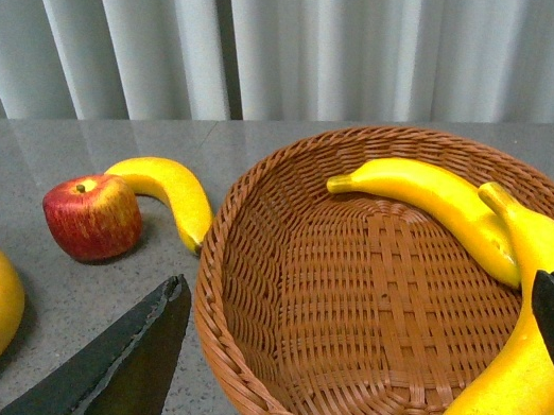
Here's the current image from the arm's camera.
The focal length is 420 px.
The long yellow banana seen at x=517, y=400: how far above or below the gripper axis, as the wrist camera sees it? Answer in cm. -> 10.1 centimetres down
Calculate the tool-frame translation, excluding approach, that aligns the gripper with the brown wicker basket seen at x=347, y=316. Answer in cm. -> 1.4 centimetres to the right / 14.4 centimetres down
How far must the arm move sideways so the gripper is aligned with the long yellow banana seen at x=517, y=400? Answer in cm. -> 8.0 centimetres to the right
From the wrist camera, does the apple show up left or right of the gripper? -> Left
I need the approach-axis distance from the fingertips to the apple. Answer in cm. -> 19.0 centimetres
